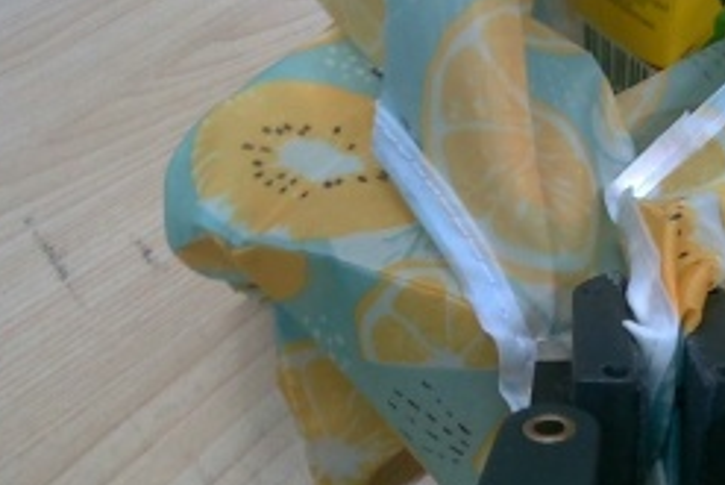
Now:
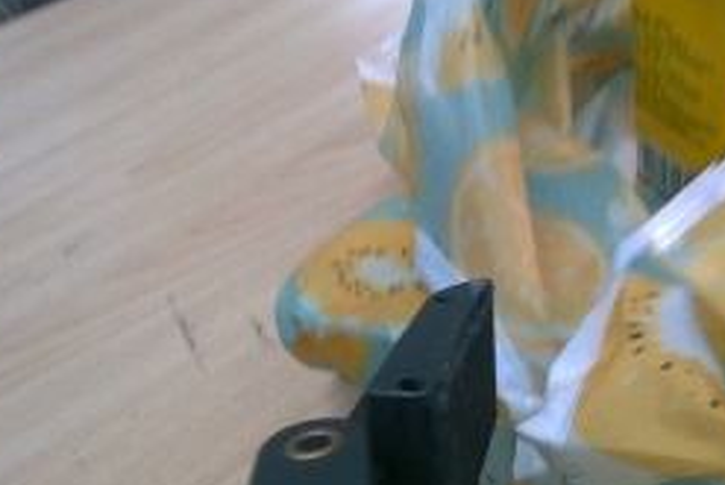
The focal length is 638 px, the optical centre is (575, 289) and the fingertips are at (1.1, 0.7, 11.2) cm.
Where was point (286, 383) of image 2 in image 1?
[186, 312]
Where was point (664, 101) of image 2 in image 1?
out of view
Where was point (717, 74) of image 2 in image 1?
out of view
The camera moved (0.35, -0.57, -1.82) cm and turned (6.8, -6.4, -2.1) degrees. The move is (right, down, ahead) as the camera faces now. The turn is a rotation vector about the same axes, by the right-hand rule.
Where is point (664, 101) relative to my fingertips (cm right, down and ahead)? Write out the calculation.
Match in image 1: out of view, so can't triangulate
Depth by eye ≈ 19.4 cm
Right of the camera = (x − centre x) × depth ÷ focal length = (664 − 575) × 19.4 ÷ 638 = 2.7 cm
Down from the camera = (y − centre y) × depth ÷ focal length = (101 − 289) × 19.4 ÷ 638 = -5.7 cm
From the fingertips = (right, down, depth) − fingertips = (2.7, -5.7, 19.4) − (1.1, 0.7, 11.2) = (1.6, -6.4, 8.2) cm
If I closed now, would that point be between the fingertips? no
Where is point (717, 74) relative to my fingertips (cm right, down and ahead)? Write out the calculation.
Match in image 1: out of view, so can't triangulate
Depth by eye ≈ 16.9 cm
Right of the camera = (x − centre x) × depth ÷ focal length = (717 − 575) × 16.9 ÷ 638 = 3.8 cm
Down from the camera = (y − centre y) × depth ÷ focal length = (74 − 289) × 16.9 ÷ 638 = -5.7 cm
From the fingertips = (right, down, depth) − fingertips = (3.8, -5.7, 16.9) − (1.1, 0.7, 11.2) = (2.7, -6.4, 5.7) cm
If I closed now, would that point be between the fingertips? no
